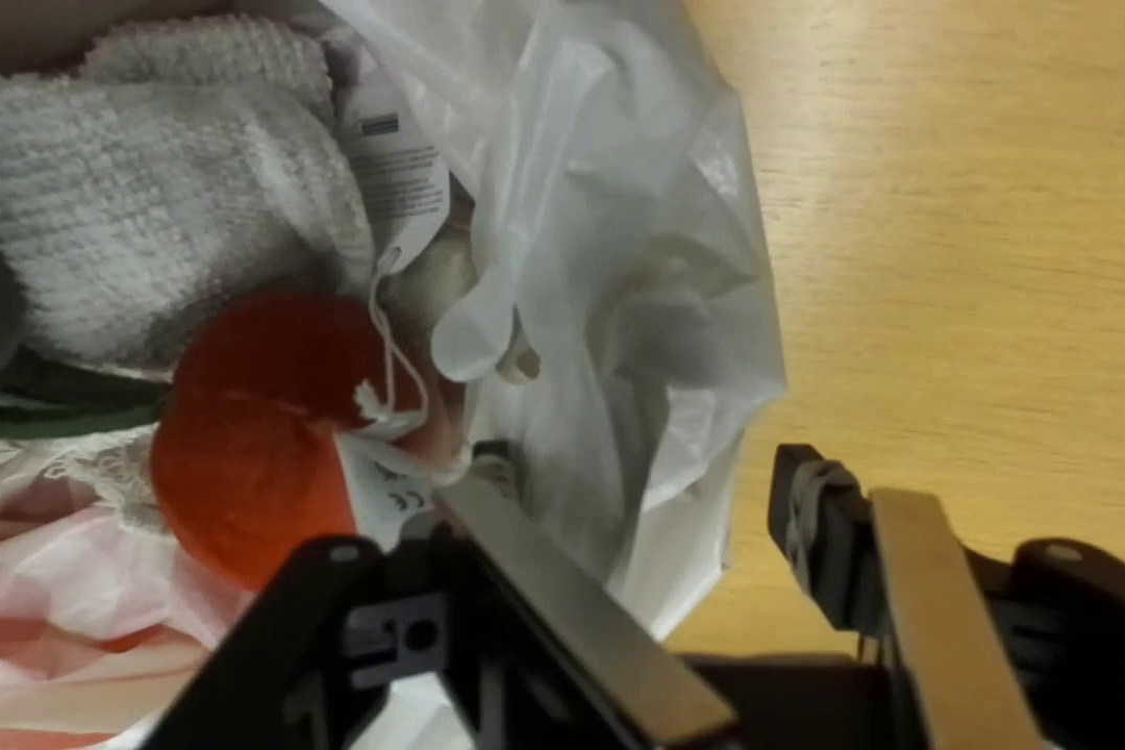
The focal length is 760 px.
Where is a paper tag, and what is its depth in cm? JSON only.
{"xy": [401, 170], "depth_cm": 20.7}
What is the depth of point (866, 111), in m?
0.224
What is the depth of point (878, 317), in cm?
25.9
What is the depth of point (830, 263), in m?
0.250
